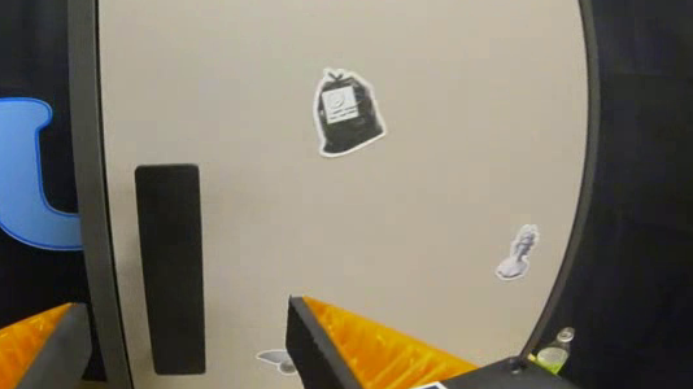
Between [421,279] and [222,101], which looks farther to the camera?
[421,279]

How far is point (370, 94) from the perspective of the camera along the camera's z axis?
0.778 ft

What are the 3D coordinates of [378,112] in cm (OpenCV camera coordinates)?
(2.0, -5.2, 24.2)

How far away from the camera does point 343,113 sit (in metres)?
0.234

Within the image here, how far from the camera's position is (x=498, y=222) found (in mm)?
300

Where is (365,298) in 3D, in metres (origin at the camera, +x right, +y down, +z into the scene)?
(0.016, 0.077, 0.273)

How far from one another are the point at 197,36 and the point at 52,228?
49.9 centimetres

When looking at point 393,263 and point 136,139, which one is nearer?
point 136,139

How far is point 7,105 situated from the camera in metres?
0.427

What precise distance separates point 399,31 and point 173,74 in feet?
0.439

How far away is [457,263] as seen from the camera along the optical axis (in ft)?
0.967

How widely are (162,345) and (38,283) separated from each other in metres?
0.445

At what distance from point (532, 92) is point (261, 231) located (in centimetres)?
21.8

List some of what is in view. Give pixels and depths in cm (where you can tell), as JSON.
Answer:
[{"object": "dark upright handle", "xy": [170, 269], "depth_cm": 21.7}, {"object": "cabinet door", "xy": [334, 123], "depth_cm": 23.4}, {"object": "small bottle", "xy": [554, 352]}]

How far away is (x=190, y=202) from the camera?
8.34 inches

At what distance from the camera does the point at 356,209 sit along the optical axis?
25.2 cm

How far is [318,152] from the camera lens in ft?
0.770
